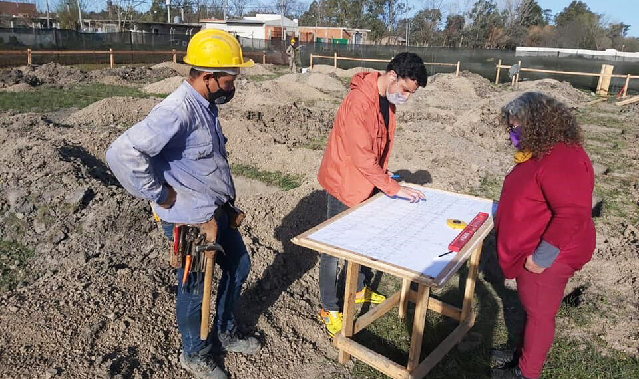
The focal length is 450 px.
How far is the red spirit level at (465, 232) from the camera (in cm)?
257.8
